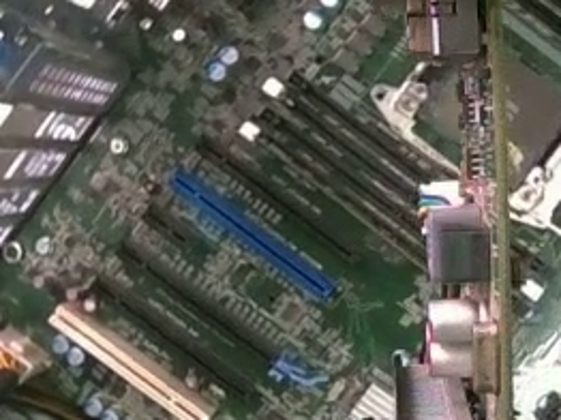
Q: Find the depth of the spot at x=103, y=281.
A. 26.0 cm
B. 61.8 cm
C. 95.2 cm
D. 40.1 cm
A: D. 40.1 cm
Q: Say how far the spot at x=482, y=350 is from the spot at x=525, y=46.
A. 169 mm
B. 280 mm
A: B. 280 mm
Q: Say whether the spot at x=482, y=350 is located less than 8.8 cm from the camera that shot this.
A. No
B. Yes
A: A. No
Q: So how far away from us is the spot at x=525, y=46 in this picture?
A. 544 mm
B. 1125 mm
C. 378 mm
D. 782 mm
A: C. 378 mm
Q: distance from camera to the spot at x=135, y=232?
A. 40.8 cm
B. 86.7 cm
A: A. 40.8 cm
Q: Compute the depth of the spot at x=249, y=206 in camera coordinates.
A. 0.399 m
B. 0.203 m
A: A. 0.399 m
